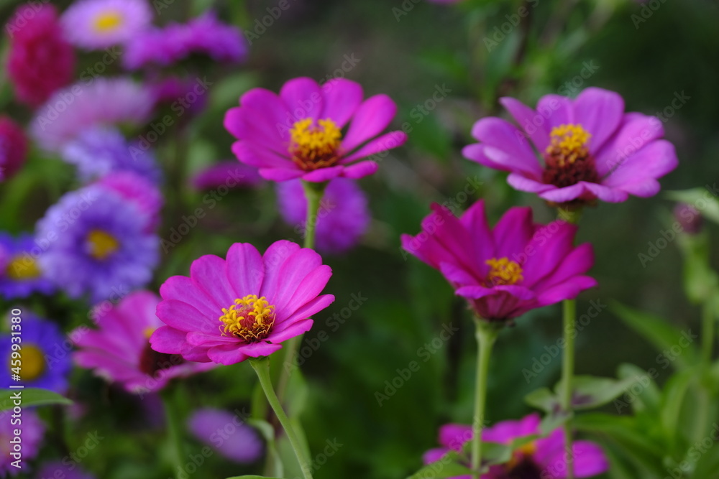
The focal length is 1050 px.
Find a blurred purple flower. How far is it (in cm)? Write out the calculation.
Pixel: (90, 110)
Endpoints: (30, 128), (149, 91)
Apparent size = sqrt((149 - 30)^2 + (128 - 91)^2) = 125 px
Physical size: about 6.1 cm
Distance from the camera = focal length * physical size / apparent size = 1050 * 6.1 / 125 = 51.2 cm
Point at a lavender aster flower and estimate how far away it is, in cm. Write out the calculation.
Pixel: (98, 244)
Endpoints: (44, 217), (151, 271)
Apparent size = sqrt((151 - 44)^2 + (271 - 217)^2) = 120 px
Physical size: about 4.7 cm
Distance from the camera = focal length * physical size / apparent size = 1050 * 4.7 / 120 = 41.1 cm
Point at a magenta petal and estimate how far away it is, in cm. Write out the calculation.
Pixel: (599, 114)
Endpoints: (597, 151), (599, 88)
Apparent size = sqrt((599 - 597)^2 + (151 - 88)^2) = 63 px
Physical size: about 2.0 cm
Distance from the camera = focal length * physical size / apparent size = 1050 * 2.0 / 63 = 33.3 cm
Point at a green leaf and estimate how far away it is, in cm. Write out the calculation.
Pixel: (659, 335)
Endpoints: (612, 301), (697, 360)
Apparent size = sqrt((697 - 612)^2 + (360 - 301)^2) = 103 px
Physical size: about 4.0 cm
Distance from the camera = focal length * physical size / apparent size = 1050 * 4.0 / 103 = 40.8 cm
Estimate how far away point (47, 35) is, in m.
0.485
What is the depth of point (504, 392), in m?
0.491
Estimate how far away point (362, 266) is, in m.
0.694
